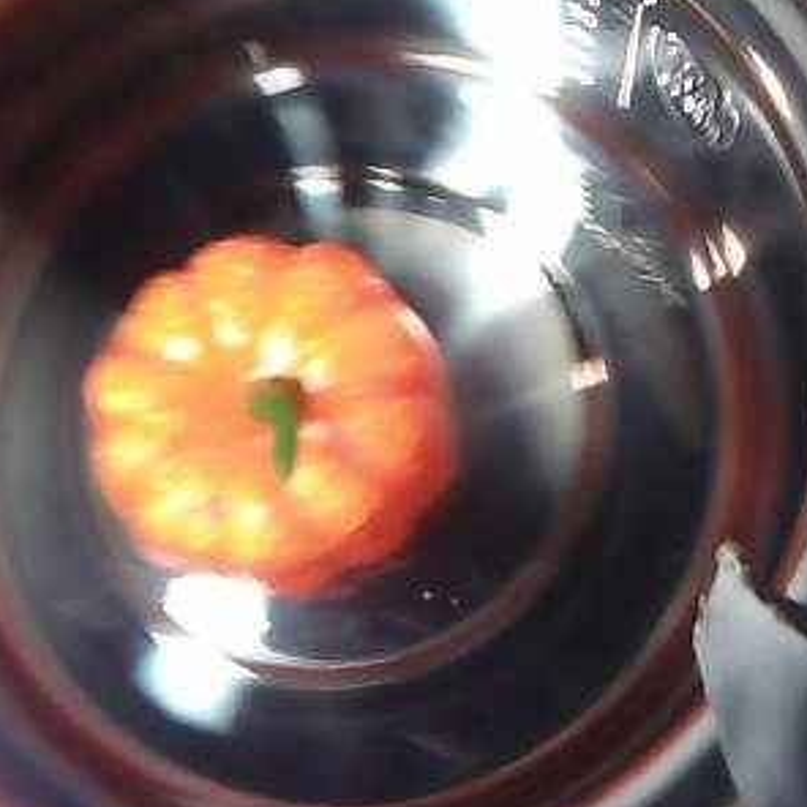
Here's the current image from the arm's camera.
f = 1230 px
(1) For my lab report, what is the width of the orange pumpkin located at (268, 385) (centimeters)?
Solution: ~7.4cm
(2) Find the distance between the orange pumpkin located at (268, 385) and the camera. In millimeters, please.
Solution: ~245mm
